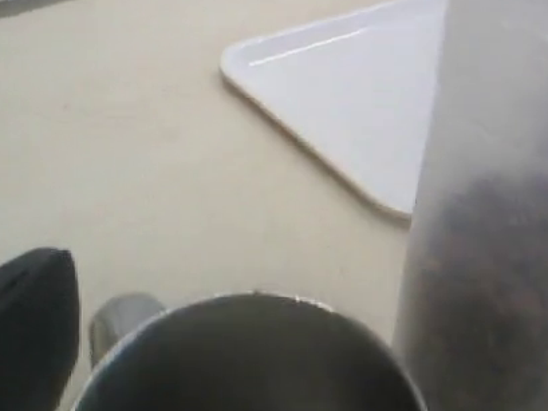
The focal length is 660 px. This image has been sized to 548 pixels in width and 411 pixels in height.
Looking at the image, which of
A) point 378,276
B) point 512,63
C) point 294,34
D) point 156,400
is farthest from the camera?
point 294,34

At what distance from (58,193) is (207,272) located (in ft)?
0.29

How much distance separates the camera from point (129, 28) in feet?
1.50

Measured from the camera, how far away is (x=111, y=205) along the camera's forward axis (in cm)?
31.9

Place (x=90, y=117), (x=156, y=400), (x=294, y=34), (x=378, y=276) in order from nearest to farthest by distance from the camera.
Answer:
(x=156, y=400), (x=378, y=276), (x=90, y=117), (x=294, y=34)

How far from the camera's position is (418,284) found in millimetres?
206

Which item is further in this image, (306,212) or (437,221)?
(306,212)

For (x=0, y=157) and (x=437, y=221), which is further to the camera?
(x=0, y=157)

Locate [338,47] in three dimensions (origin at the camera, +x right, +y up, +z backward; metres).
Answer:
(0.043, 0.107, -0.438)

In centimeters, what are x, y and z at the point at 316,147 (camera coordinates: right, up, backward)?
(2.3, 3.0, -34.5)

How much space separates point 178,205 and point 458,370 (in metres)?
0.16

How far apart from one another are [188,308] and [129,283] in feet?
0.39

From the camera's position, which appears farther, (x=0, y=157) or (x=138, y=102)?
(x=138, y=102)

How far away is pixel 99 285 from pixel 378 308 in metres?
0.12

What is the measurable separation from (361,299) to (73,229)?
13.2cm

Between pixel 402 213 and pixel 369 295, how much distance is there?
0.05m

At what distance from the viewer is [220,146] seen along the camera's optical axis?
0.35 meters

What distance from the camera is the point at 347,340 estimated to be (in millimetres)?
174

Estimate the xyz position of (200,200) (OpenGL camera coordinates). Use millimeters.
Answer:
(-35, 3, -323)

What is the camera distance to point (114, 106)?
0.38 meters

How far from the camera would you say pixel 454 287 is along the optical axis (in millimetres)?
190

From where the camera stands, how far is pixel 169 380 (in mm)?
182

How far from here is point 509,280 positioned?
0.17m
